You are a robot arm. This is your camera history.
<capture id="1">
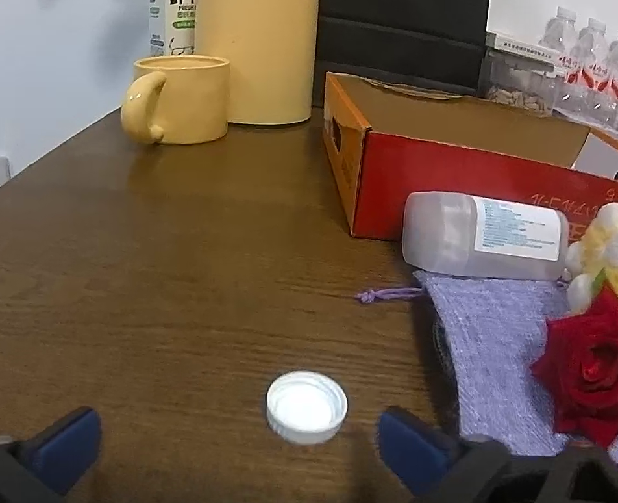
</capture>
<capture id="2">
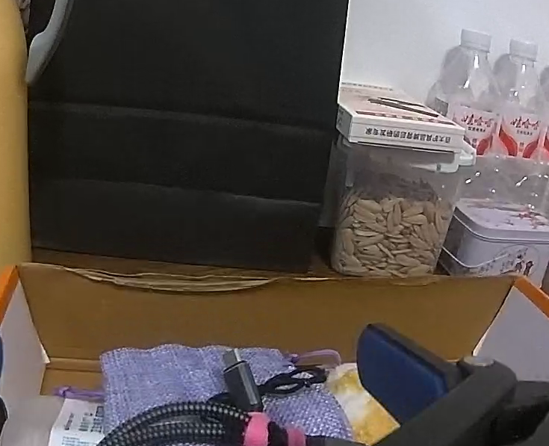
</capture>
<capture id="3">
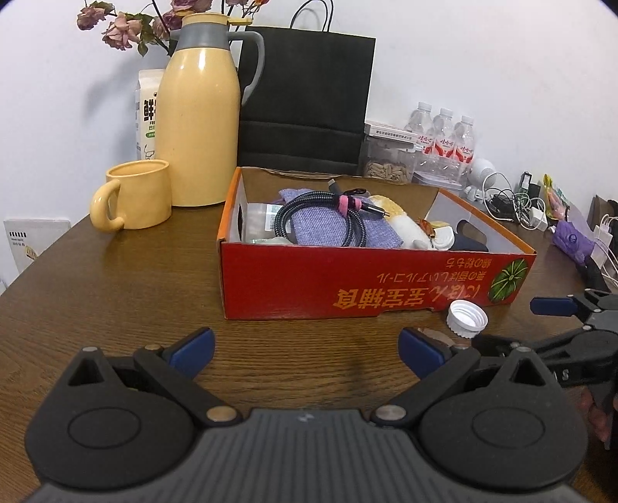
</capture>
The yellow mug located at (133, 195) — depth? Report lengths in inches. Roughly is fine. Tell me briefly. About 12 inches.
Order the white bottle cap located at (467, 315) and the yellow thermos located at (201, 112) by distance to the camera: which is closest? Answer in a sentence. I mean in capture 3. The white bottle cap is closest.
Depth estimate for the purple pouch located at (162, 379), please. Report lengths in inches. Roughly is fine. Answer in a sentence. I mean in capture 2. The camera is 9 inches from the purple pouch located at (162, 379).
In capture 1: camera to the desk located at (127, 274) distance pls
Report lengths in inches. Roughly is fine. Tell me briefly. Around 10 inches.
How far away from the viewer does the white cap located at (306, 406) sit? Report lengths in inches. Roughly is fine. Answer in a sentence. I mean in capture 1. That's 7 inches.
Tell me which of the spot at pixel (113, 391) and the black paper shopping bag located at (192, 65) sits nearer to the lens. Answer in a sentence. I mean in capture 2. It looks like the spot at pixel (113, 391) is nearer.
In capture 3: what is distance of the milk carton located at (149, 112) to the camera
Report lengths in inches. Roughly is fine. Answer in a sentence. The camera is 16 inches from the milk carton located at (149, 112).
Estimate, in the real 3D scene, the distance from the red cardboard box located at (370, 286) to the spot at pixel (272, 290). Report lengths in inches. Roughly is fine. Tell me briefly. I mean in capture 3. ~3 inches
